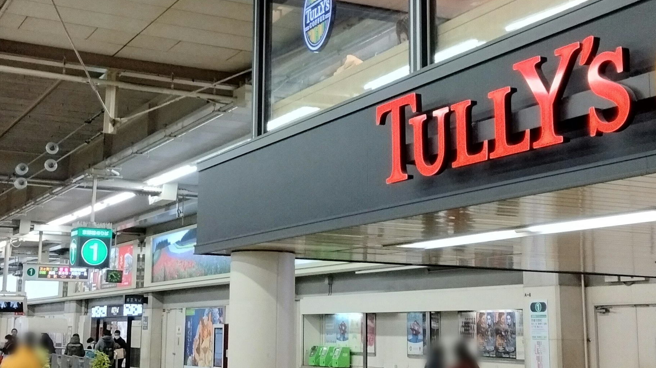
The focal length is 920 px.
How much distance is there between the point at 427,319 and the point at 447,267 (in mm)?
5371

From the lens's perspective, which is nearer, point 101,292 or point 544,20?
point 544,20

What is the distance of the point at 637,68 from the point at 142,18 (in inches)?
275

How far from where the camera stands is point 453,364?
13.3m

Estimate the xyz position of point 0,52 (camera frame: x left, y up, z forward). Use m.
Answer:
(3.82, 1.54, 10.54)

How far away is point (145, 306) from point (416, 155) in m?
23.8

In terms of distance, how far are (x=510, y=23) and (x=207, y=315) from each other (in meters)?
20.5

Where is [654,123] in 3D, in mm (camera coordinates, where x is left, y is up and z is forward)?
(-1277, 241, 3680)

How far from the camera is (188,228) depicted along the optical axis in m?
23.0

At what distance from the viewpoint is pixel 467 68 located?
4.71 m

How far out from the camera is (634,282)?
12306 millimetres

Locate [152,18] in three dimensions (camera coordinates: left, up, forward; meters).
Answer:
(1.89, 1.78, 9.80)

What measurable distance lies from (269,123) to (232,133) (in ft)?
29.0

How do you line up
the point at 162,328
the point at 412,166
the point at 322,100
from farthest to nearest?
the point at 162,328, the point at 322,100, the point at 412,166

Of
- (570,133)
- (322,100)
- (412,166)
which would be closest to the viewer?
(570,133)

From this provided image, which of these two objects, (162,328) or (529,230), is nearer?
(529,230)

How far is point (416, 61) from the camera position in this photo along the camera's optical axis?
542cm

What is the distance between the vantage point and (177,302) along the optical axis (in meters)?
26.4

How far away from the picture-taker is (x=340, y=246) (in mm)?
6899

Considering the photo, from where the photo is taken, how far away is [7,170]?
20.4m

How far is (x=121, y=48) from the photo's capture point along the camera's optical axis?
1080cm

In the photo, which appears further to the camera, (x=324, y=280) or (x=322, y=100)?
(x=324, y=280)

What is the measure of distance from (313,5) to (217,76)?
5.43m
